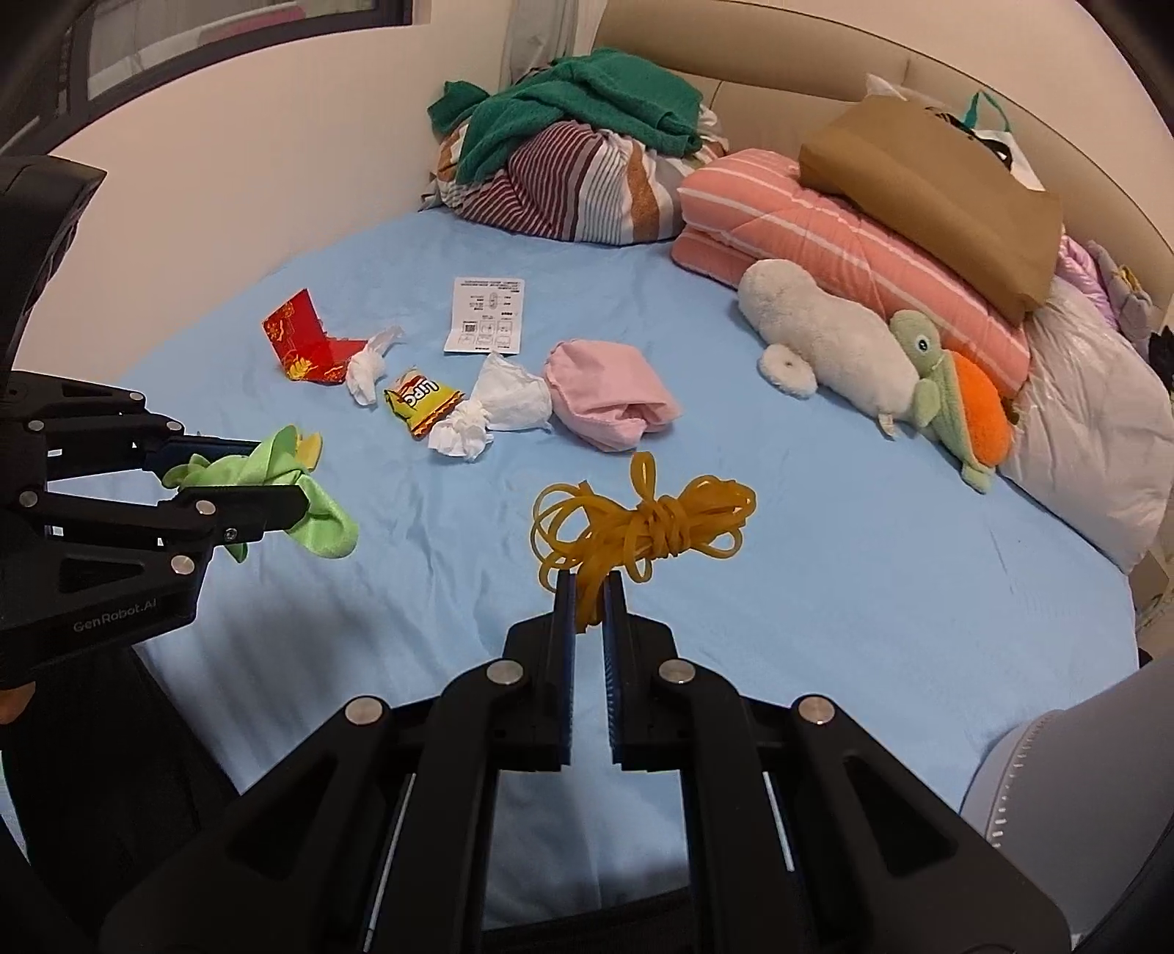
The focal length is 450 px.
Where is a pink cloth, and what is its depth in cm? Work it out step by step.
Position in the image: (609, 395)
Edge pixels: (568, 341), (638, 439)
Size in pixels = √((638 − 568)² + (439 − 341)²) = 120 px
Real size ≈ 11.0 cm
Depth = focal length × real size / size in pixels = 450 × 11.0 / 120 = 41.2 cm
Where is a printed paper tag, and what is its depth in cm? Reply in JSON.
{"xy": [486, 306], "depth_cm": 52.5}
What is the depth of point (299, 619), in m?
0.28
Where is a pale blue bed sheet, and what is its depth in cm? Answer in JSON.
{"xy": [952, 614], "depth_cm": 31.2}
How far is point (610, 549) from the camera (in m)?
0.12
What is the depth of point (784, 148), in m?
0.78
